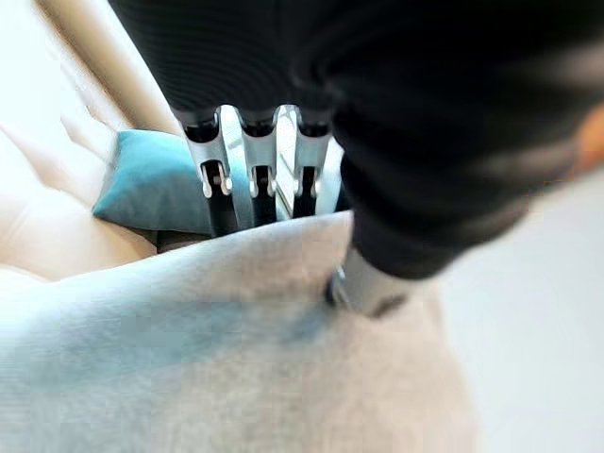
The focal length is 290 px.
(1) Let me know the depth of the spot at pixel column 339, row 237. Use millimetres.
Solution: Around 117 millimetres.
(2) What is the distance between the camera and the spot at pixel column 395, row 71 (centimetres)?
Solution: 4.4 centimetres or so.
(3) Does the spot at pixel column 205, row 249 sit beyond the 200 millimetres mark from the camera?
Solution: no
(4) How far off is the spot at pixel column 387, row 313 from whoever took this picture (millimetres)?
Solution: That's 109 millimetres.
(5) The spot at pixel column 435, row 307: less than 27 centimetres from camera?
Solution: yes
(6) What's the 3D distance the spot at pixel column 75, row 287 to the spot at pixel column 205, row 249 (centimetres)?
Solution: That's roughly 4.7 centimetres.
